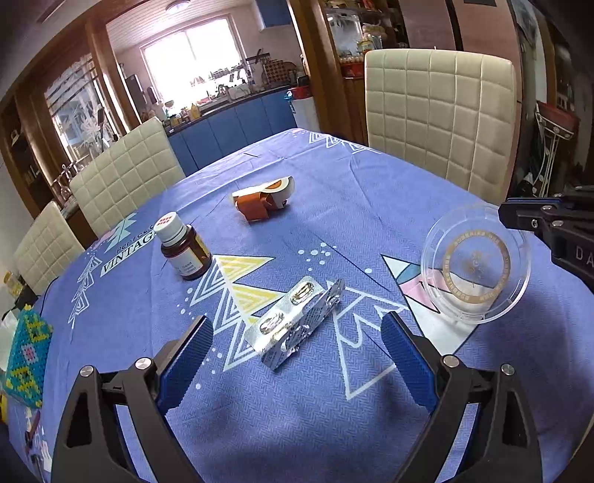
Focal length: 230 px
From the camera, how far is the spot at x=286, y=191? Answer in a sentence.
From the look of it, the spot at x=286, y=191 is 0.255 m from the camera.

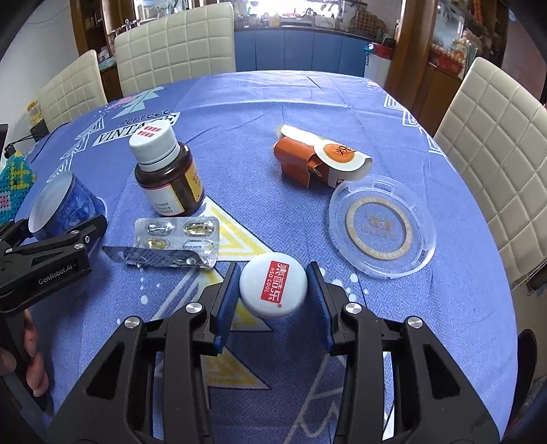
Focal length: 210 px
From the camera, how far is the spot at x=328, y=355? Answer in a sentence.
From the look of it, the spot at x=328, y=355 is 0.101 m from the camera.

